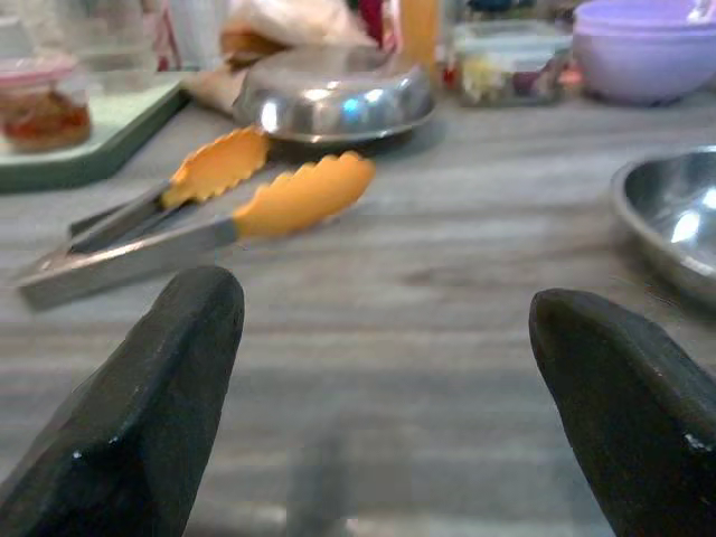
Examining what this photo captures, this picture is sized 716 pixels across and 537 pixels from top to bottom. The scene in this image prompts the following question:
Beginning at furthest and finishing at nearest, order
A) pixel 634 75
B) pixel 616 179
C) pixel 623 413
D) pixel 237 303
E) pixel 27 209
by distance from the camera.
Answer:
1. pixel 634 75
2. pixel 27 209
3. pixel 616 179
4. pixel 237 303
5. pixel 623 413

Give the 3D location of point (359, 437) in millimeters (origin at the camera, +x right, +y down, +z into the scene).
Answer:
(-1, 52, 140)

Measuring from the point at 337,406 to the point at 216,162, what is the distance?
0.630 ft

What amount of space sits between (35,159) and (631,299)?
1.224 feet

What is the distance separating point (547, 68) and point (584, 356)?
15.75 inches

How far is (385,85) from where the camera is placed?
317mm

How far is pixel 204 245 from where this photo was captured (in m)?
0.225

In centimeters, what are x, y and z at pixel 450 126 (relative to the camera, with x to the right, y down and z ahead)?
(7.2, -11.6, 37.1)

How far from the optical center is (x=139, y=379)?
61 millimetres

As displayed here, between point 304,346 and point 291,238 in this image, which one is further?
point 291,238

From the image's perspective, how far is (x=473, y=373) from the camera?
0.157 m

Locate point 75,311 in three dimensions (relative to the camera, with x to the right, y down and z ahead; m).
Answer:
(-0.126, 0.019, 0.198)

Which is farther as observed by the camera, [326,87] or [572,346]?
[326,87]

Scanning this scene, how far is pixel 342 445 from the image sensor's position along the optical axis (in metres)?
0.137

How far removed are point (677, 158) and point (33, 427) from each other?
0.289 metres

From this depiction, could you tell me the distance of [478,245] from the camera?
222mm

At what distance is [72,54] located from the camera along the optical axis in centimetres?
47.5

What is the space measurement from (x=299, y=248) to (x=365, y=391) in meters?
0.097

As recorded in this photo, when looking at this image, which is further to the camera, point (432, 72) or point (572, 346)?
point (432, 72)

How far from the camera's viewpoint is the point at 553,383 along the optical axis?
0.092 m

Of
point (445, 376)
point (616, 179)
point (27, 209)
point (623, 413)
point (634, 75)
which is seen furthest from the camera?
point (634, 75)

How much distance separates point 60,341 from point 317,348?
4.17 inches

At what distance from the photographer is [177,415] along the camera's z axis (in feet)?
0.215
